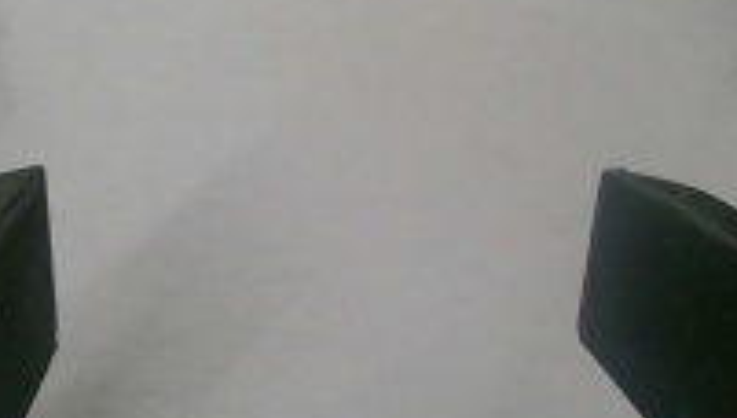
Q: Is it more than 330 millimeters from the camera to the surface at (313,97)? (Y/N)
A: N
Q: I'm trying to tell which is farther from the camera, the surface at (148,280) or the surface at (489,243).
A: the surface at (489,243)
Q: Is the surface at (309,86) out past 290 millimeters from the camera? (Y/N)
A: N
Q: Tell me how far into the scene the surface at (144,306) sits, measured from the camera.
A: 150 millimeters
